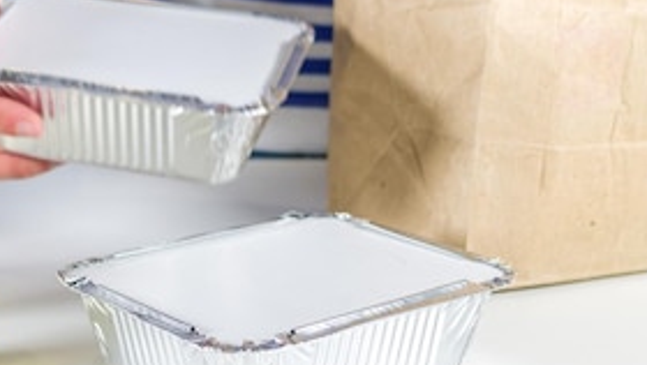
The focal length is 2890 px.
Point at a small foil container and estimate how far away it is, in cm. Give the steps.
Pixel: (285, 319)
Endpoints: (95, 329), (511, 278)
Size in pixels = √((511 - 95)² + (329 - 278)²) = 419 px
True size ≈ 14.5 cm
Depth = focal length · true size / size in pixels = 2890 · 14.5 / 419 = 100.0 cm
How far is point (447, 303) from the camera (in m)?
1.00
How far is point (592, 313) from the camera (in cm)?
109.8
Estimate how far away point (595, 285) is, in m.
1.13
